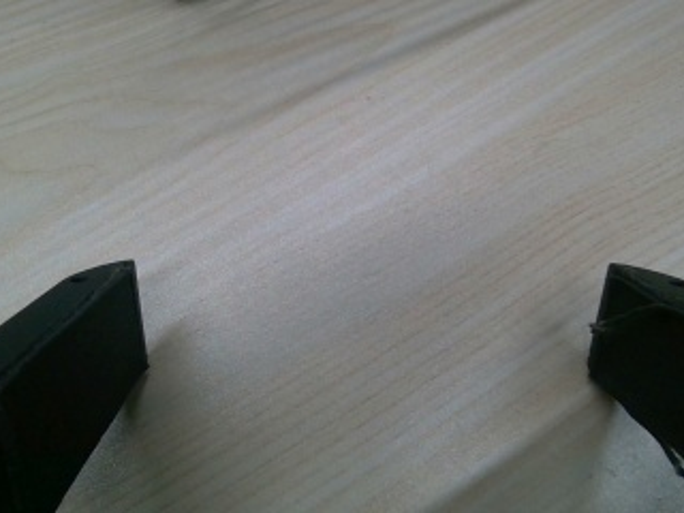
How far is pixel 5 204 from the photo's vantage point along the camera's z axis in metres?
0.116

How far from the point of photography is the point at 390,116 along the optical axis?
0.429 ft

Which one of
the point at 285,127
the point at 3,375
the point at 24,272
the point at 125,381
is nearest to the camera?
the point at 3,375

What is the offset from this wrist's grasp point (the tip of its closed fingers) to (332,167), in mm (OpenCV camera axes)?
(-3, -19, 15)

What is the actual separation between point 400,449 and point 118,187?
94mm

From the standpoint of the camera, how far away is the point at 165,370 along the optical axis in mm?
99

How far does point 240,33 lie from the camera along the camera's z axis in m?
0.144

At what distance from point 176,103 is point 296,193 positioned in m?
0.047

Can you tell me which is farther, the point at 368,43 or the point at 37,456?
the point at 368,43

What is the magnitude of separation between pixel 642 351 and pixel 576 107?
3.29 inches

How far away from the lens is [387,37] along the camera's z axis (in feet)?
0.474

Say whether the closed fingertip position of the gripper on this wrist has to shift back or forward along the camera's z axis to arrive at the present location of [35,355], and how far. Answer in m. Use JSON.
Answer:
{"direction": "back", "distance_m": 0.049}

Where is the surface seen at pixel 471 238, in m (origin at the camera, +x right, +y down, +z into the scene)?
(0.032, -0.004, 0.115)

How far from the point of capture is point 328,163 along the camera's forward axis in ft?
0.405

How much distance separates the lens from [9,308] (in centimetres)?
10.4

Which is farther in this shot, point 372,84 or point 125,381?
point 372,84

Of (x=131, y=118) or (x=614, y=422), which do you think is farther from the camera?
(x=131, y=118)

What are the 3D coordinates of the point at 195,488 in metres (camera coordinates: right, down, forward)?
(-0.029, 0.046, 0.090)

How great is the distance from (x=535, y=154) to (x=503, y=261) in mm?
34

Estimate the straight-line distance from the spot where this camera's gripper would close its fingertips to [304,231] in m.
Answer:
0.012

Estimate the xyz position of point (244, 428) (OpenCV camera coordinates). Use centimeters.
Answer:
(-2.0, 3.5, 9.5)

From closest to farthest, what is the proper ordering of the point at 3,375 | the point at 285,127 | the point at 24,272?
the point at 3,375
the point at 24,272
the point at 285,127

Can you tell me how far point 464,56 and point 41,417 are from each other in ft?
0.456

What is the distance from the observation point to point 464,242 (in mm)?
114

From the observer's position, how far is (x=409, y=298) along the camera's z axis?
108 millimetres

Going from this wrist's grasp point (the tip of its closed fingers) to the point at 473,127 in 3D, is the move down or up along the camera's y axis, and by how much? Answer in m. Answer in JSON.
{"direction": "up", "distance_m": 0.031}

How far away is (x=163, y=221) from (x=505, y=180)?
8.8cm
